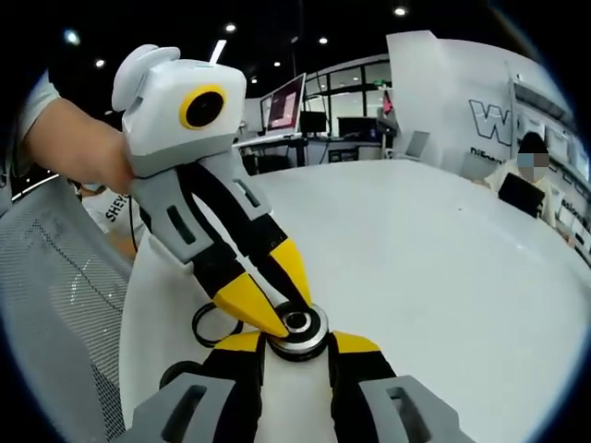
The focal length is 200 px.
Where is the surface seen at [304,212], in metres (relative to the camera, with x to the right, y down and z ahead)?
(0.011, -0.037, 0.298)

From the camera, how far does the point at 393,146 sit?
157.0 cm

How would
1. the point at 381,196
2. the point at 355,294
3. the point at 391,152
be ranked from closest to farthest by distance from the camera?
1. the point at 355,294
2. the point at 381,196
3. the point at 391,152

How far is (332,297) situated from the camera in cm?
15.7

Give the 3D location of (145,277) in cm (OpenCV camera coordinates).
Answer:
(-18.5, 4.9, 18.4)

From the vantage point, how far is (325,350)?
0.116 metres

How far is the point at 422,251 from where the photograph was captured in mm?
197

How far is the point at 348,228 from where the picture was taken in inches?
9.86

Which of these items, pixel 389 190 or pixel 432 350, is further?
pixel 389 190

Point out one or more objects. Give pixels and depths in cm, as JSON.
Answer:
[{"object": "metal wheel", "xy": [297, 330], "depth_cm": 11.2}]

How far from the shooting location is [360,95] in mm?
2237

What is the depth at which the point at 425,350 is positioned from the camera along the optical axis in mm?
102

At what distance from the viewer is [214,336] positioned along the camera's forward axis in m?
0.127

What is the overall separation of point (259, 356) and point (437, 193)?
47.7cm

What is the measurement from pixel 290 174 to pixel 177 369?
500 mm

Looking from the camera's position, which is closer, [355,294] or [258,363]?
[258,363]

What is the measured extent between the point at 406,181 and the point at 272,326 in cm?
49.2

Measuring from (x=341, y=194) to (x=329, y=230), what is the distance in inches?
5.58
